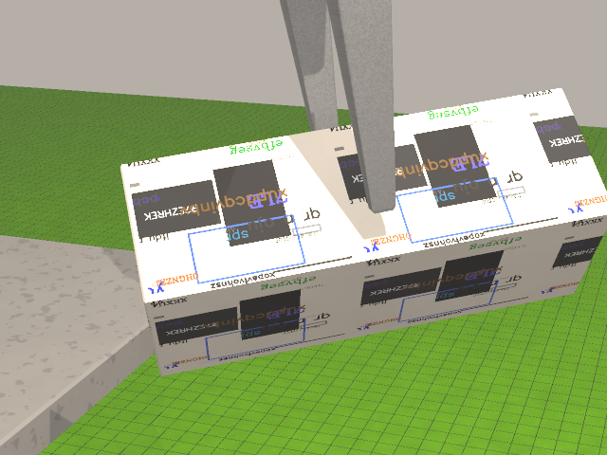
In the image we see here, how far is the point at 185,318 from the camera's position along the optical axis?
47.2cm

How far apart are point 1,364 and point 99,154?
3.767 meters

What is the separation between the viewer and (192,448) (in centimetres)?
220.2

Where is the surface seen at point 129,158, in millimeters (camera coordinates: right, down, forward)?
(-688, -272, 4391)

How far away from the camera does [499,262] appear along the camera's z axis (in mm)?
495

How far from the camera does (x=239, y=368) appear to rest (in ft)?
8.381

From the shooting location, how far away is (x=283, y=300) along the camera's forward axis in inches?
18.86

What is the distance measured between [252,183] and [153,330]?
7.6cm

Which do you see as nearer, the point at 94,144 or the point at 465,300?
the point at 465,300

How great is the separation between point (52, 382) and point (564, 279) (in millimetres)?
359

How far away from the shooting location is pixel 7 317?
2.732ft

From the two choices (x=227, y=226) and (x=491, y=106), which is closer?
(x=227, y=226)

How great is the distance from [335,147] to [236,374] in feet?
6.786

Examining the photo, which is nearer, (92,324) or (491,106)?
(491,106)

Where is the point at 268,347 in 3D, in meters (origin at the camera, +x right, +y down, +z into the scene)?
(-0.016, 0.056, 0.517)

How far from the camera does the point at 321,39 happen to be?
54.5 centimetres

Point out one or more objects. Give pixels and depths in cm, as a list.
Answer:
- box [345, 264]: 46.3 cm

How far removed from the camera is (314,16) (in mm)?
542
